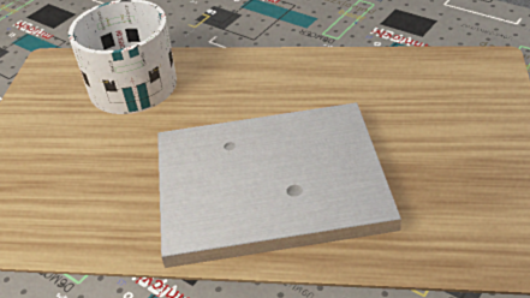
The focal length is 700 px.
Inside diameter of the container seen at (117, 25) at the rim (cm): 7.4 cm
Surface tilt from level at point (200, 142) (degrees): 0°
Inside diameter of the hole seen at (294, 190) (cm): 1.2 cm
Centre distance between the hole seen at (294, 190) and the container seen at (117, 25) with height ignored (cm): 20.6 cm
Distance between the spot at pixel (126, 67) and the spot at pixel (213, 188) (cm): 13.2 cm
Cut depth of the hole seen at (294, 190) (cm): 0.5 cm
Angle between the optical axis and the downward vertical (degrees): 47°
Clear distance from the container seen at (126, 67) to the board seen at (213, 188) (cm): 4.7 cm
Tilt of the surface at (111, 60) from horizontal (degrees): 89°
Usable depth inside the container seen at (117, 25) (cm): 5.9 cm
